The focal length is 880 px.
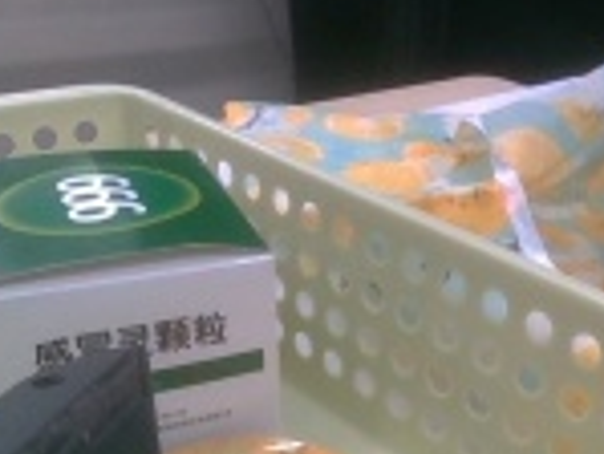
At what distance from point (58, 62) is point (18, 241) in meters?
1.59

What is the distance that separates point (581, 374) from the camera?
0.704 feet

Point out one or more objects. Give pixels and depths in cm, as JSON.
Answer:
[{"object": "basket", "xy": [589, 427], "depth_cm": 21.5}]

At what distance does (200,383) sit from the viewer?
0.804 ft

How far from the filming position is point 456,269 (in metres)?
0.24

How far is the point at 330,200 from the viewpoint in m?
0.28

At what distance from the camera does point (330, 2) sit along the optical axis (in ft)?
5.46

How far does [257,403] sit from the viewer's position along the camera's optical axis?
0.26 metres

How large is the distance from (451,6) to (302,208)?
1309mm

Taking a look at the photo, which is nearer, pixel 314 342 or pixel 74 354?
pixel 74 354

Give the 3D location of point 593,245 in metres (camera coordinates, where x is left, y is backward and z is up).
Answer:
(-0.144, -0.419, -0.008)

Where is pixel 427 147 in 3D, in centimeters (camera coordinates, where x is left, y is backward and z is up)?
(-7.6, -52.8, 4.7)

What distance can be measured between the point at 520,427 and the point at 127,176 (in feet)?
0.45

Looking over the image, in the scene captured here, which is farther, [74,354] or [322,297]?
[322,297]

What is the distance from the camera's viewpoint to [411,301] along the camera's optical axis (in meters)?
0.26

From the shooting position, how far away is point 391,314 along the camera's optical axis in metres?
0.27

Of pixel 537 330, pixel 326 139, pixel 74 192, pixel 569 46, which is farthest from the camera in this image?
pixel 569 46

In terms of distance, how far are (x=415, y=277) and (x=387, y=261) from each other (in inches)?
0.43
